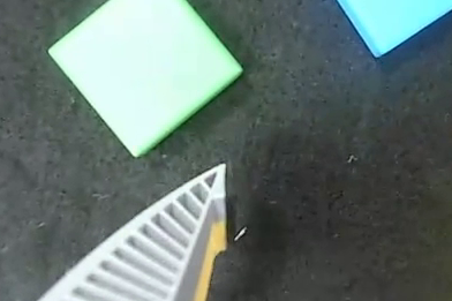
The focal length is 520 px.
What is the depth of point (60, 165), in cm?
14.1
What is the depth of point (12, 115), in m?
0.141
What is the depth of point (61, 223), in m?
0.140
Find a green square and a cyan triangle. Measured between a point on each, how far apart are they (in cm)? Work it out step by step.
Green square: pixel (145, 58), depth ≈ 13.2 cm
Cyan triangle: pixel (392, 4), depth ≈ 13.3 cm
Gap across the image ≈ 6.4 cm
Depth gap = 13.3 − 13.2 = 0.1 cm
Straight-line distance = √(gap across the image² + depth gap²) = √(6.4² + 0.1²) = 6.4 cm
